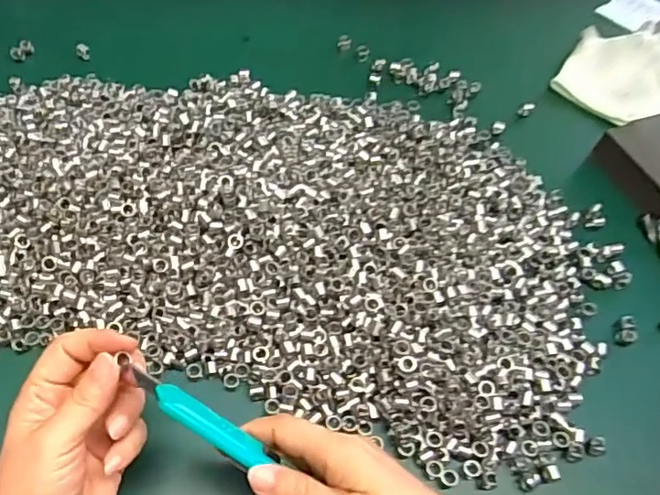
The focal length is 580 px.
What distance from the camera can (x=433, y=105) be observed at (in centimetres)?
56.3

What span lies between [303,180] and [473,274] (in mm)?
141

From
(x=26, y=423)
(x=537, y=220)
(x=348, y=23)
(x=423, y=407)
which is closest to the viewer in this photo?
(x=26, y=423)

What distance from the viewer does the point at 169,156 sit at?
454 millimetres

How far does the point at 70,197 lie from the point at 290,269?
6.76 inches

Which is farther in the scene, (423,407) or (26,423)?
(423,407)

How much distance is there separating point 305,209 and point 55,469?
24.9cm

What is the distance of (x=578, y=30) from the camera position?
62.6 centimetres

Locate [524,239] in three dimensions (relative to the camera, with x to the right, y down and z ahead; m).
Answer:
(0.142, -0.001, 0.465)

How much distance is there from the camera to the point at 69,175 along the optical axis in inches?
16.63

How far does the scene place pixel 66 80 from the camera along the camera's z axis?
502 millimetres

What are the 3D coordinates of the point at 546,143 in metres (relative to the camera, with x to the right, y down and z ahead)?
(0.183, -0.084, 0.560)

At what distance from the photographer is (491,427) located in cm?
36.5

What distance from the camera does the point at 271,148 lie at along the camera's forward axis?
473 mm

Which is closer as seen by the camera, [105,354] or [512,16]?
[105,354]

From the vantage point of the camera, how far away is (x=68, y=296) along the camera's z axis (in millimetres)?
374

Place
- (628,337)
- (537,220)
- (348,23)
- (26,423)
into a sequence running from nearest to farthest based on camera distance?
(26,423) < (628,337) < (537,220) < (348,23)

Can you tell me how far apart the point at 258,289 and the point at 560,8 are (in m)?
0.461

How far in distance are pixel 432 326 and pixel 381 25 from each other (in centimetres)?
35.9

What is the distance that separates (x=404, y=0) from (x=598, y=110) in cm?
22.4

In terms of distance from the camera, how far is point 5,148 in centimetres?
43.8

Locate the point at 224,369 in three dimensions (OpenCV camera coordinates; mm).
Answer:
(-70, 81, 368)

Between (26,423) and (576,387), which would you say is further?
(576,387)
